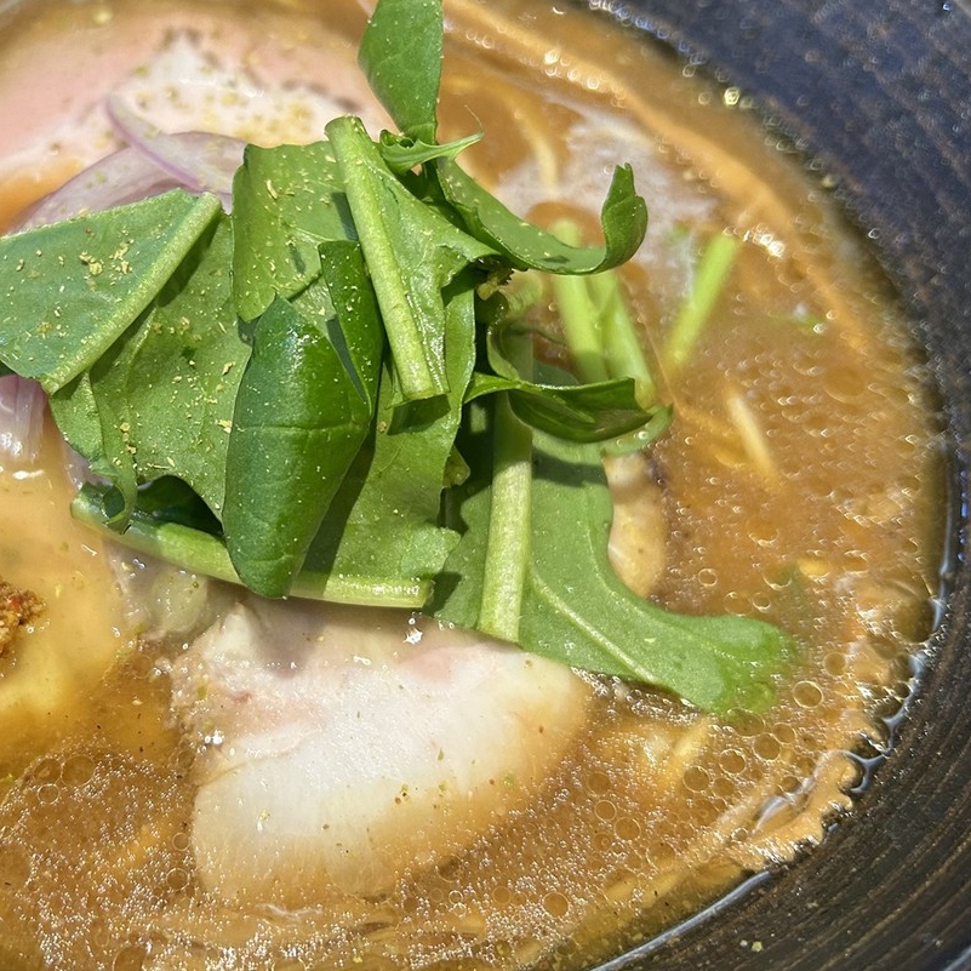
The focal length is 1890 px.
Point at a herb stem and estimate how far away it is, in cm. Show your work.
Pixel: (220, 559)
Opposite edges: (72, 512), (421, 605)
Span in the image = sqrt((421 - 72)**2 + (605 - 512)**2) = 361 px
Actual span ~ 3.9 cm
Distance = focal length * actual span / span in the image = 1890 * 3.9 / 361 = 20.4 cm
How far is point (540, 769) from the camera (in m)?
0.206
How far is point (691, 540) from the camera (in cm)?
22.0
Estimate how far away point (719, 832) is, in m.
0.203
